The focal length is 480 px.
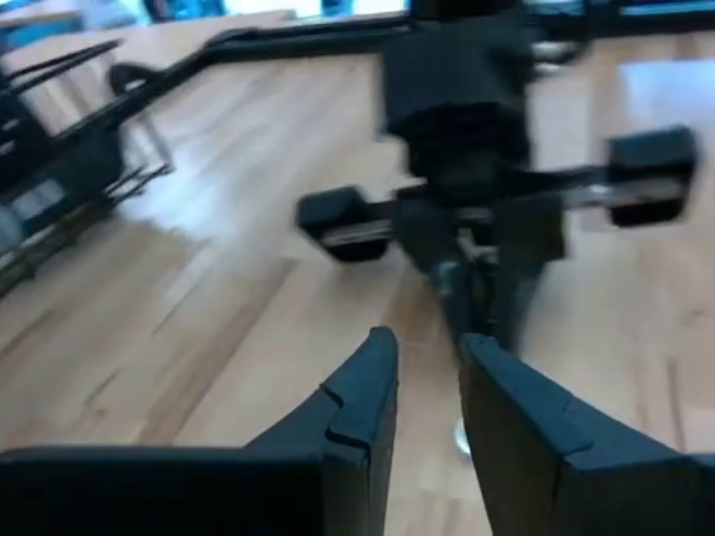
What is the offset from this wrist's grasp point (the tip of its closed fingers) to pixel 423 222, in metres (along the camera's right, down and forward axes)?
(0.015, -0.041, 0.116)

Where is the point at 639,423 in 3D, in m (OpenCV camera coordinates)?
(0.110, 0.061, 0.180)

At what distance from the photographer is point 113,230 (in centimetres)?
38.0

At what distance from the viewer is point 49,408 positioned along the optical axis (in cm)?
24.9

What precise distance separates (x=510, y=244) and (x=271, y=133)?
31.2cm

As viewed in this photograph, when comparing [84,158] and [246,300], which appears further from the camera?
[84,158]

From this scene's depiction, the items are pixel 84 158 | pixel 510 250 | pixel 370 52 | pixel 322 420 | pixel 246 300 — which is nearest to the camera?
pixel 322 420

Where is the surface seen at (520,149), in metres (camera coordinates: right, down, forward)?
(0.069, -0.050, 0.201)

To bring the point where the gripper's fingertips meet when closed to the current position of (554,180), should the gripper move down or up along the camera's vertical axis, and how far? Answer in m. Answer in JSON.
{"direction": "up", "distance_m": 0.059}

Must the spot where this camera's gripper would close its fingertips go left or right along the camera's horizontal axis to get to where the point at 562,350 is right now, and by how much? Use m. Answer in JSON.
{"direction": "right", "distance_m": 0.077}

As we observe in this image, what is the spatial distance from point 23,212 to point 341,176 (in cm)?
21.7

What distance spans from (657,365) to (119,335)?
0.276m

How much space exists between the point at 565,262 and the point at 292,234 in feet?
0.564

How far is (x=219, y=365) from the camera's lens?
0.248 meters

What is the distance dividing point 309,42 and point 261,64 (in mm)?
75

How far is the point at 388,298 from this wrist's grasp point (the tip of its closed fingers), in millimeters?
152

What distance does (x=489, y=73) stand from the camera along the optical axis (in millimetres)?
183

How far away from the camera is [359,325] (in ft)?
0.818

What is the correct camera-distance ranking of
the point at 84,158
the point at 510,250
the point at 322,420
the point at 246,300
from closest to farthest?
the point at 322,420
the point at 510,250
the point at 246,300
the point at 84,158

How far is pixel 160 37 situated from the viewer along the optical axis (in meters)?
0.891

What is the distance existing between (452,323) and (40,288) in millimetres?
286

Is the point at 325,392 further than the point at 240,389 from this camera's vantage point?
No

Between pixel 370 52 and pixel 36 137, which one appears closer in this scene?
pixel 36 137

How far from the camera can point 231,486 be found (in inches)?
1.37

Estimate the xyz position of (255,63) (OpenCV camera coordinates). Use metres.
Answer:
(-0.135, -0.274, 0.654)

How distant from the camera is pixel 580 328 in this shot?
219mm

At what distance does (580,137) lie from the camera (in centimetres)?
34.9
